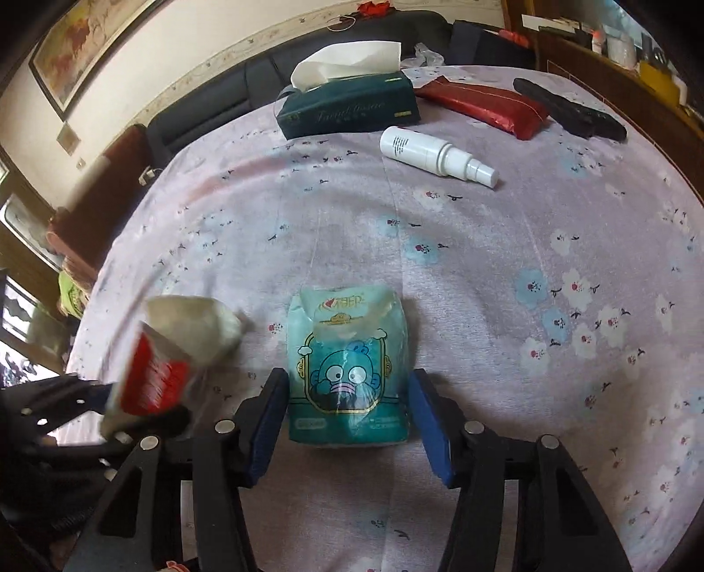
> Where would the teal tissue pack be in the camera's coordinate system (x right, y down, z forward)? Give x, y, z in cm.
(0.0, 2.6, 11.4)
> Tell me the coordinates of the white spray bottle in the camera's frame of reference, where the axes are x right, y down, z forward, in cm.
(6.4, -10.7, 16.7)
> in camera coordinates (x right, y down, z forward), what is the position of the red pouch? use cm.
(14.5, -21.1, 20.1)
